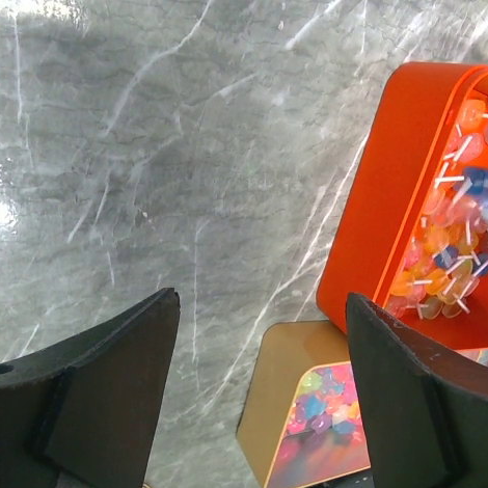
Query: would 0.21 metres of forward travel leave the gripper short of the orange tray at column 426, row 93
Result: Nope
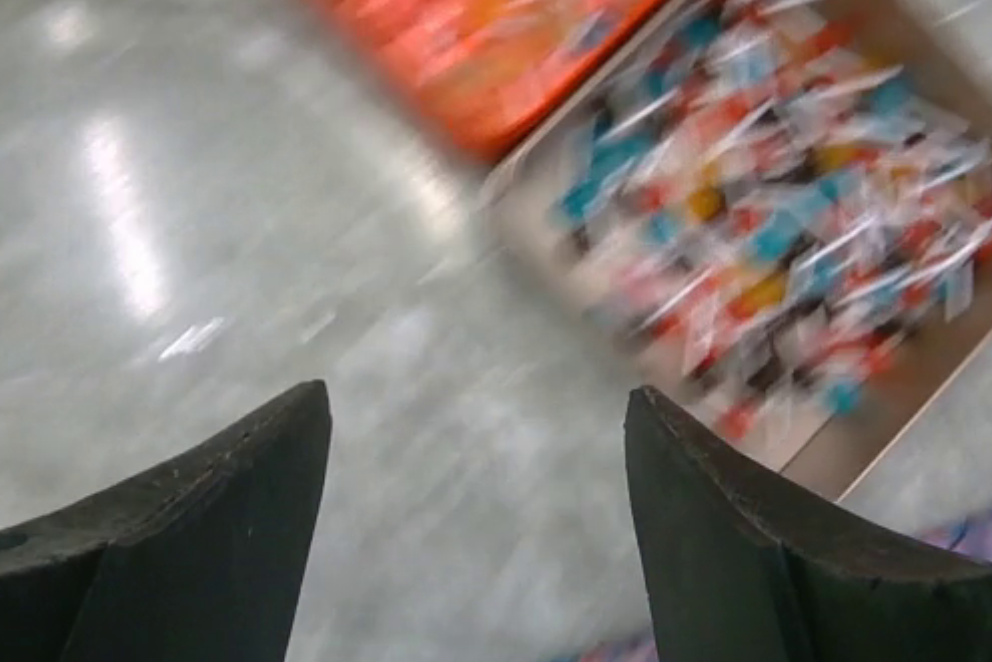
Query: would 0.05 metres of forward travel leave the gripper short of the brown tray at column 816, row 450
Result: Yep
